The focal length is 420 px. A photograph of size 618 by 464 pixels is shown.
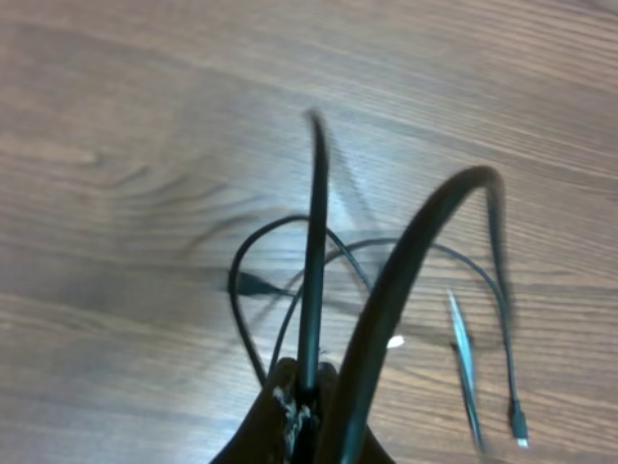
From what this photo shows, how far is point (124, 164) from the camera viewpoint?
1.093ft

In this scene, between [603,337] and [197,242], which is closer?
[197,242]

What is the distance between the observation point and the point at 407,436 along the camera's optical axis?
0.384 meters

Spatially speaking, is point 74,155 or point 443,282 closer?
point 74,155

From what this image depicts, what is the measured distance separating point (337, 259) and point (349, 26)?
20.2 centimetres

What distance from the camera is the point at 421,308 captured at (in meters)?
0.382

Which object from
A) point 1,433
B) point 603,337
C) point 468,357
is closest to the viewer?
point 1,433

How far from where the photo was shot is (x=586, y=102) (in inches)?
15.89

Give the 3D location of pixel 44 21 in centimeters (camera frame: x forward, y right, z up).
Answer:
(32.0, -20.3, 16.2)

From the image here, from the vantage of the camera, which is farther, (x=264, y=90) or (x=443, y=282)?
(x=443, y=282)

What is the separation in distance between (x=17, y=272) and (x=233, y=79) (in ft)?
0.748

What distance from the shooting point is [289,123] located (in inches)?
13.97

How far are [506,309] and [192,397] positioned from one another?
0.297 meters

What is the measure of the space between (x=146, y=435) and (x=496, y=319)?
1.076 ft

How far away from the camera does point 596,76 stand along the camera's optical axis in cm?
40.4

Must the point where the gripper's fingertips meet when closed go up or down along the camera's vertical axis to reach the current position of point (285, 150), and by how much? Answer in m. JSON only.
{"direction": "up", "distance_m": 0.103}

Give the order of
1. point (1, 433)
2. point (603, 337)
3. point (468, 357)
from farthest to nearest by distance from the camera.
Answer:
point (603, 337), point (468, 357), point (1, 433)

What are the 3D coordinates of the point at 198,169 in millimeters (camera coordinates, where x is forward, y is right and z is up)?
(343, -90, 51)

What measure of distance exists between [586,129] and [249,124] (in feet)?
1.072

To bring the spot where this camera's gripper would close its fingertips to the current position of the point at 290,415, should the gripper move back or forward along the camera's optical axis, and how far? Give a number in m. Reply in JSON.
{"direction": "back", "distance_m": 0.025}

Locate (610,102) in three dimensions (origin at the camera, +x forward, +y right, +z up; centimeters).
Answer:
(40.8, 29.9, 12.8)

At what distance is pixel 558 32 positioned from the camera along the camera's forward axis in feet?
1.298

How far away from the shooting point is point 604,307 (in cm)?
41.6

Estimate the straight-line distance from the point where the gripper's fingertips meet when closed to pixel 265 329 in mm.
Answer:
269

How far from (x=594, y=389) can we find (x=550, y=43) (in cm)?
34.6

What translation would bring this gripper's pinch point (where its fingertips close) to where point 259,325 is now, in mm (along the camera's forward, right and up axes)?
(261, -42, -45)

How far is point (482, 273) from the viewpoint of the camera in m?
0.391
